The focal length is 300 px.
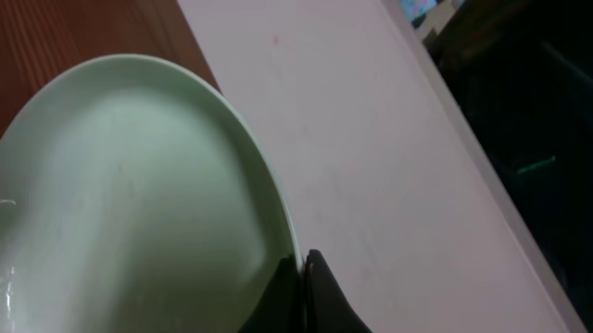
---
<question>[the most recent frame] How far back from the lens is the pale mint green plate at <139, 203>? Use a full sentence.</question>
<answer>The estimated depth of the pale mint green plate at <139, 203> from the camera is 13.5 centimetres.</answer>
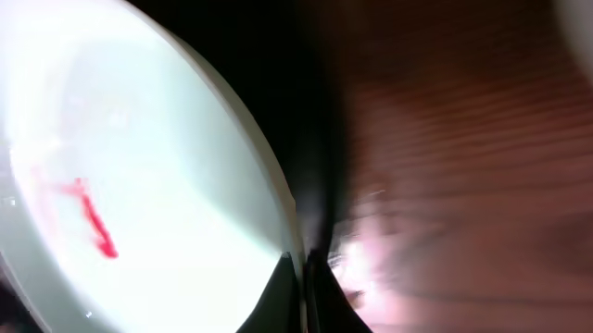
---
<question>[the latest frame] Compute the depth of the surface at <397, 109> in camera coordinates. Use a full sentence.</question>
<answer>Seen from the camera, the surface at <397, 109> lies at a depth of 16.2 centimetres.</answer>
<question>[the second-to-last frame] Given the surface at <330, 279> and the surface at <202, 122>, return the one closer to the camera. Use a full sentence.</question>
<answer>Measured from the camera, the closer of the surface at <330, 279> and the surface at <202, 122> is the surface at <330, 279>.</answer>
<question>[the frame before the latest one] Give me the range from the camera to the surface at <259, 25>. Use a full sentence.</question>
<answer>The distance between the camera and the surface at <259, 25> comes out to 58.2 centimetres.</answer>
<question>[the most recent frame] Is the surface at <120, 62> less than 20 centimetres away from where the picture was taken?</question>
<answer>Yes</answer>
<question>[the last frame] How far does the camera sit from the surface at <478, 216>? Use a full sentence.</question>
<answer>From the lens, the surface at <478, 216> is about 16.5 centimetres away.</answer>
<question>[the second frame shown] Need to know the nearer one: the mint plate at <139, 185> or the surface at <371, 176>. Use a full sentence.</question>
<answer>Out of the mint plate at <139, 185> and the surface at <371, 176>, closest to the camera is the mint plate at <139, 185>.</answer>
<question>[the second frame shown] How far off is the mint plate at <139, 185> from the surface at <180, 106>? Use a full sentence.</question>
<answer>The distance separating the surface at <180, 106> and the mint plate at <139, 185> is roughly 4.0 centimetres.</answer>
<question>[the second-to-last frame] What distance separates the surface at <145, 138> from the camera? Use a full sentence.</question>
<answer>The surface at <145, 138> is at a depth of 13.6 centimetres.</answer>
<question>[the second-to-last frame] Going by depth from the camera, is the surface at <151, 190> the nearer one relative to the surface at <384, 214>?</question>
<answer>Yes</answer>
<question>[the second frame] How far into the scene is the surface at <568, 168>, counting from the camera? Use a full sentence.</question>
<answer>The surface at <568, 168> has a depth from the camera of 14.7 centimetres.</answer>
